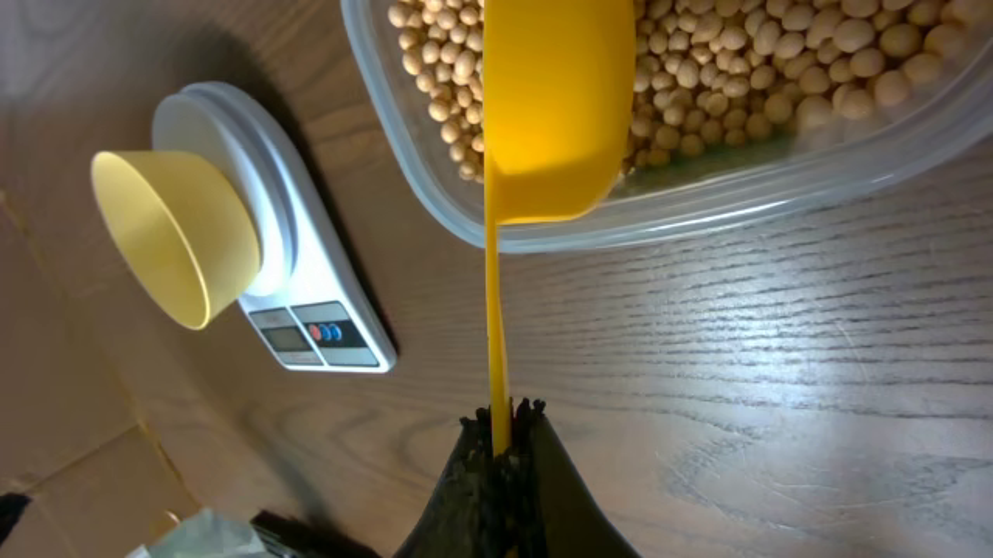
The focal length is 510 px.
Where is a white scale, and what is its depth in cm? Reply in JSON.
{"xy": [304, 304], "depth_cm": 35.6}
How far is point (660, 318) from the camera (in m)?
0.224
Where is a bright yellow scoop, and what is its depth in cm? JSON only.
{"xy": [567, 177], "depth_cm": 10.7}
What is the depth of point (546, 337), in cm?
26.7
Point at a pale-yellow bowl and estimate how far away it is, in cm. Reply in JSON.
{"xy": [177, 219], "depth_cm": 27.1}
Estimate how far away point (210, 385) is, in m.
0.626
